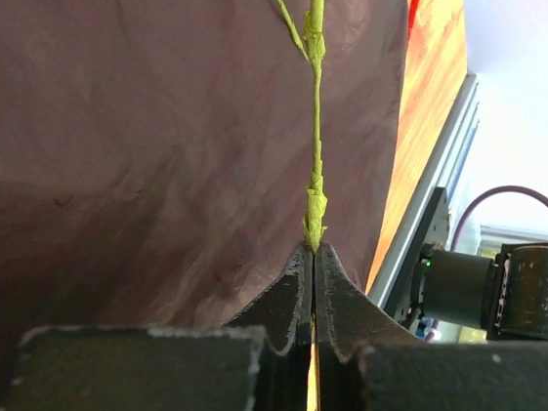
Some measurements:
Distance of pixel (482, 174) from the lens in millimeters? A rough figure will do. approx. 626 mm
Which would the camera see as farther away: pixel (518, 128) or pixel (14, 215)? pixel (518, 128)
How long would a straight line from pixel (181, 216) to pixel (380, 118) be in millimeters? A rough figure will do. approx. 137 mm
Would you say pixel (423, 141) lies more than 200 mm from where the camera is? yep
